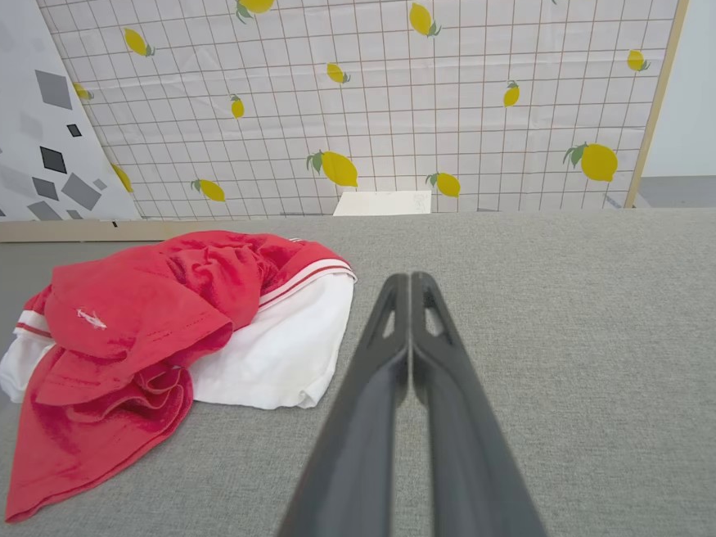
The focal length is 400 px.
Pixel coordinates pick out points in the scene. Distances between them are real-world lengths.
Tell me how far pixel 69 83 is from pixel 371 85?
673mm

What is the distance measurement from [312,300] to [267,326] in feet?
0.13

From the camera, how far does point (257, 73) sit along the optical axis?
833 mm

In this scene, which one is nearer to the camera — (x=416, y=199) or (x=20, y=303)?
(x=416, y=199)

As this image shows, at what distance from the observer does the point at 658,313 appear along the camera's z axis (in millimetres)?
266

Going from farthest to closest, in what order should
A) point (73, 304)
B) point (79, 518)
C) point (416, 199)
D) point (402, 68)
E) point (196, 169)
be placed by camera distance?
point (196, 169) → point (416, 199) → point (402, 68) → point (73, 304) → point (79, 518)

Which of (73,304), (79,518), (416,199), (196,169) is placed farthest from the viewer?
(196,169)

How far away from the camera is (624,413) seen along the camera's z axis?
8.43 inches

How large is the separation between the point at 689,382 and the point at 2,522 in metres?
0.41

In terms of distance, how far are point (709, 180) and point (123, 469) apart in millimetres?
1357

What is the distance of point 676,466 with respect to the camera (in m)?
0.19

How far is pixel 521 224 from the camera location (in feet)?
1.28

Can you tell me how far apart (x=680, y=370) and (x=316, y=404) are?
0.23 metres

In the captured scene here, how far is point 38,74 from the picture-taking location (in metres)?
0.90

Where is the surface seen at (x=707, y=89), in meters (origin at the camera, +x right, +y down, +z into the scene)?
(0.830, -0.427, 0.842)

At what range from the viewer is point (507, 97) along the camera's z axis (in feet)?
2.55

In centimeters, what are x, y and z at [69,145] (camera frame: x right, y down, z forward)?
(-70.5, -30.2, 100.5)

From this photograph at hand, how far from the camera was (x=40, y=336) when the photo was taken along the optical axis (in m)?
0.30

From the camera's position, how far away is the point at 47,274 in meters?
1.12

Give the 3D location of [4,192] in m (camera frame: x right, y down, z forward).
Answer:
(-0.975, -0.209, 1.141)

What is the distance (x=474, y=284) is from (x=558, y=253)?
9.2cm

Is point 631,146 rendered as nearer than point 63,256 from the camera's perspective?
Yes

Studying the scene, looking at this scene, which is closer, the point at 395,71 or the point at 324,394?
the point at 324,394
